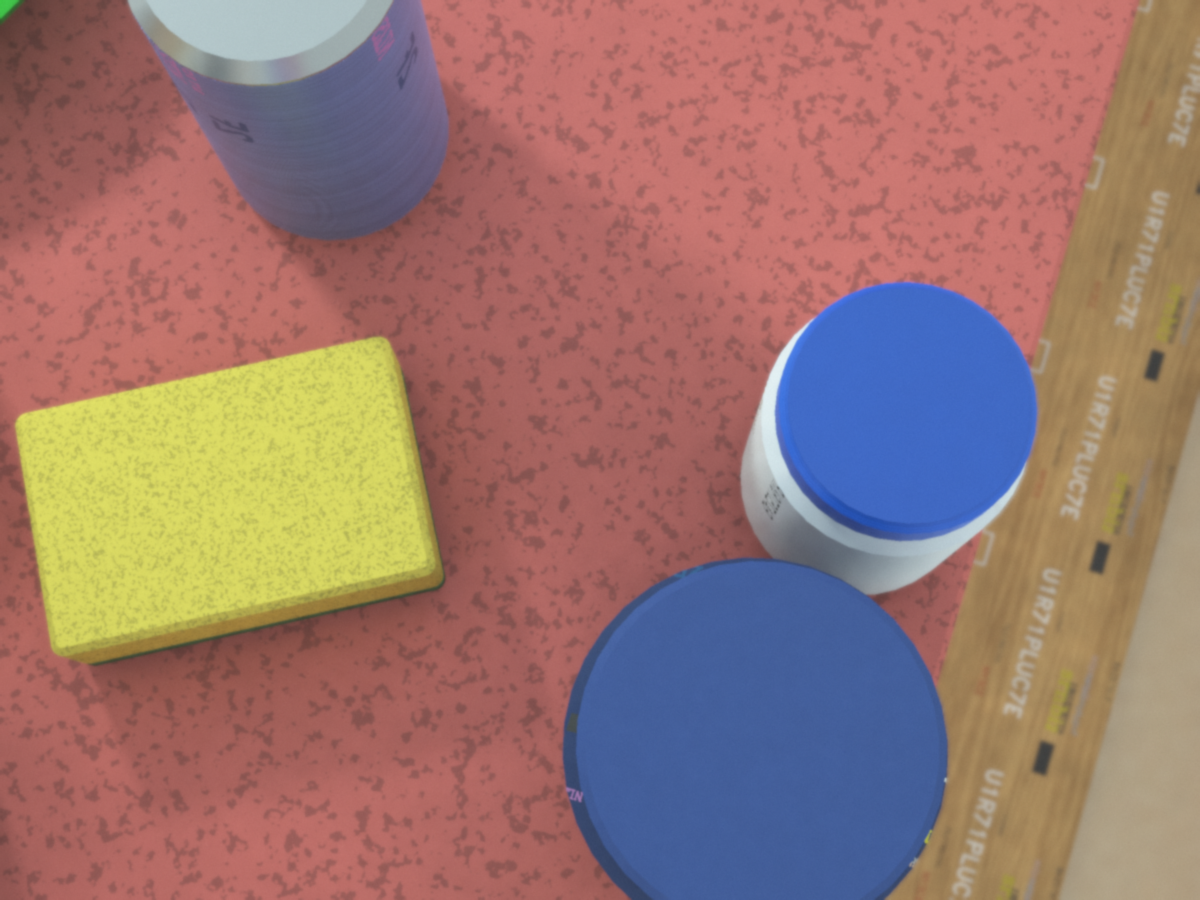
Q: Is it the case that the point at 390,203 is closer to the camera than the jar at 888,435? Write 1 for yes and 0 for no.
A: 0
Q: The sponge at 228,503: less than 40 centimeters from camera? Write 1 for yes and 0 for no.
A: 0
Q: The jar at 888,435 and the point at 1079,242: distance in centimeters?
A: about 108.4 centimeters
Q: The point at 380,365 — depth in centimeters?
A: about 49.2 centimeters
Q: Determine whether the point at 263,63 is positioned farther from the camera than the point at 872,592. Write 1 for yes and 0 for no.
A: 0
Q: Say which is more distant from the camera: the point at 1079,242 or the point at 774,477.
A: the point at 1079,242
